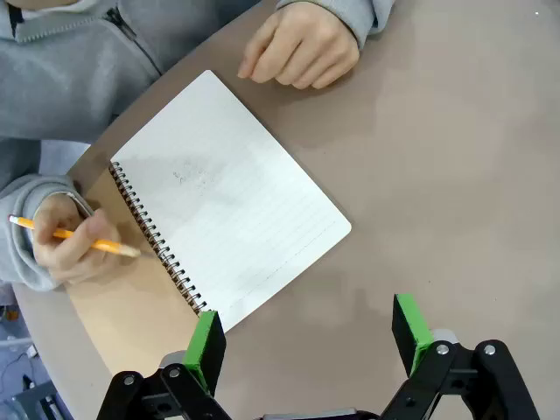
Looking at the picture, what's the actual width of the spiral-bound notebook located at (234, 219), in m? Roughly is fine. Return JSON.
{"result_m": 0.15}
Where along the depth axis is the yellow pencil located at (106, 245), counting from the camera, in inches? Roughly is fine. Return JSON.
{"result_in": 9}
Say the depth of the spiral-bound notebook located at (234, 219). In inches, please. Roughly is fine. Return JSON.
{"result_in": 10}
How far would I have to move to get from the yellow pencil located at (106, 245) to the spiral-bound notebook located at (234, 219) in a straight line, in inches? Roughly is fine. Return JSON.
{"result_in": 4}
